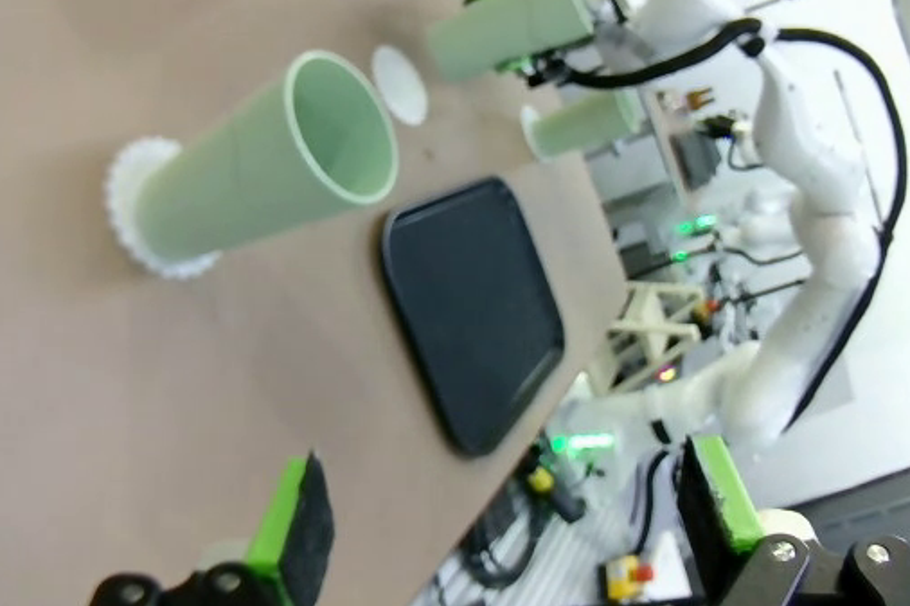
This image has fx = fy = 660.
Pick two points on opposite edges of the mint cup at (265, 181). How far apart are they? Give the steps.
Actual span ≈ 7.3 cm
Opposite edges: (242, 104), (280, 230)
Span in the image = sqrt((280 - 242)^2 + (230 - 104)^2) = 132 px
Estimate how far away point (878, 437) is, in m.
2.813
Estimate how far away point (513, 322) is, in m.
0.794
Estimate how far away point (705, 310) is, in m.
2.489
